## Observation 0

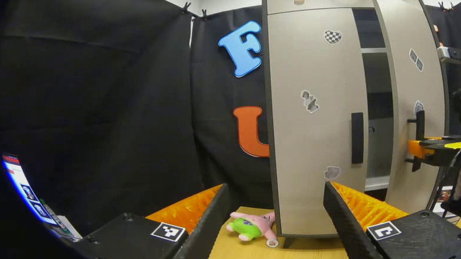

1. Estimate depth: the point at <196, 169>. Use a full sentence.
From where the picture was taken, the point at <196, 169> is about 1051 mm away.
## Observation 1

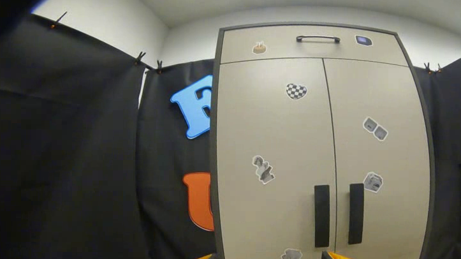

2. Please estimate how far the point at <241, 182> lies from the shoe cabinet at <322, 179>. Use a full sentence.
The shoe cabinet at <322, 179> lies at a distance from the point at <241, 182> of about 177 mm.
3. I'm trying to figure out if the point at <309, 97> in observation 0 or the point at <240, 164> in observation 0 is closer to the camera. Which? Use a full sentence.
Depth-wise, of the point at <309, 97> in observation 0 and the point at <240, 164> in observation 0, the nearer is the point at <309, 97> in observation 0.
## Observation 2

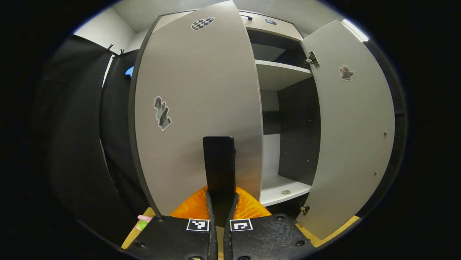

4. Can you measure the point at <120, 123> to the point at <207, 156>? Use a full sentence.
The actual distance between the point at <120, 123> and the point at <207, 156> is close to 664 mm.
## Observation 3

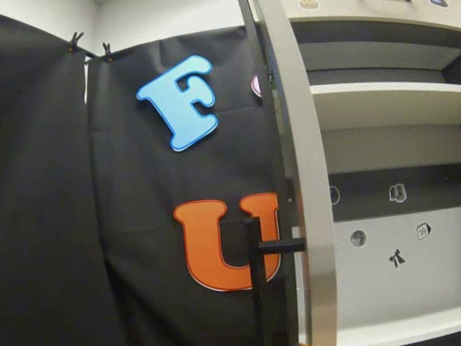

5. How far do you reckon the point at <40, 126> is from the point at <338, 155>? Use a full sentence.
The direct distance between the point at <40, 126> and the point at <338, 155> works out to 756 mm.
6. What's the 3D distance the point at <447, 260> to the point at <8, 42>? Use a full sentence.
Going straight from the point at <447, 260> to the point at <8, 42> covers 1292 mm.
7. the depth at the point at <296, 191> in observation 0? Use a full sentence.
The distance from the camera to the point at <296, 191> in observation 0 is 482 mm.
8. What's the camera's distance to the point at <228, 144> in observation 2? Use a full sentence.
Seen from the camera, the point at <228, 144> in observation 2 lies at a depth of 110 mm.
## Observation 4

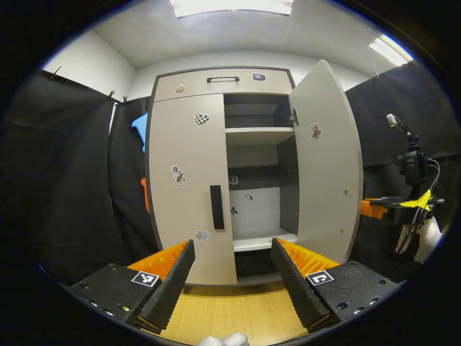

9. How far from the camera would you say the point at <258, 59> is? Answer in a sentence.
The camera's distance to the point at <258, 59> comes out to 1230 mm.
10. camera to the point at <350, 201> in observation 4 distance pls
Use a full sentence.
The point at <350, 201> in observation 4 is at a depth of 231 mm.
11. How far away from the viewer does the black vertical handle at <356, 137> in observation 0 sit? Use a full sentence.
In camera coordinates, the black vertical handle at <356, 137> in observation 0 has a depth of 383 mm.
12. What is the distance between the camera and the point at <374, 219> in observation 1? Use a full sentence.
Judging by eye, the point at <374, 219> in observation 1 is 310 mm from the camera.
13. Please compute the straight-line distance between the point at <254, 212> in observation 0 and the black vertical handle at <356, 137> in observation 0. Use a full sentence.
Taking depth into account, the point at <254, 212> in observation 0 and the black vertical handle at <356, 137> in observation 0 are 801 mm apart.
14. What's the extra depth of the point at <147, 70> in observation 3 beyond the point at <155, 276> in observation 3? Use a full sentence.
Depth-wise, the point at <147, 70> in observation 3 exceeds the point at <155, 276> in observation 3 by 132 mm.
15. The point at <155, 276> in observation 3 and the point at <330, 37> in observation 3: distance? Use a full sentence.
The real-world distance between the point at <155, 276> in observation 3 and the point at <330, 37> in observation 3 is approximately 742 mm.
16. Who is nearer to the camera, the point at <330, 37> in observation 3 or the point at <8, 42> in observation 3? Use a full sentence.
Between the point at <330, 37> in observation 3 and the point at <8, 42> in observation 3, the lens is nearest to the point at <330, 37> in observation 3.
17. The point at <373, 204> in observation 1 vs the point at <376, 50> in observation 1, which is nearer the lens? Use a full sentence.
Of the two, the point at <373, 204> in observation 1 and the point at <376, 50> in observation 1, the one nearest the camera is the point at <373, 204> in observation 1.
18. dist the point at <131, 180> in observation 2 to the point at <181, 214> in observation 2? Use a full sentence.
The estimated distance from the point at <181, 214> in observation 2 to the point at <131, 180> in observation 2 is 686 mm.
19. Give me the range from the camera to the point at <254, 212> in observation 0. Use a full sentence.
The camera sees the point at <254, 212> in observation 0 at a depth of 976 mm.
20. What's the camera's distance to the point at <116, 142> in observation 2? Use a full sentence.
The camera's distance to the point at <116, 142> in observation 2 comes out to 461 mm.
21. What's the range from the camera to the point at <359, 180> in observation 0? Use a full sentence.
From where the picture was taken, the point at <359, 180> in observation 0 is about 404 mm away.
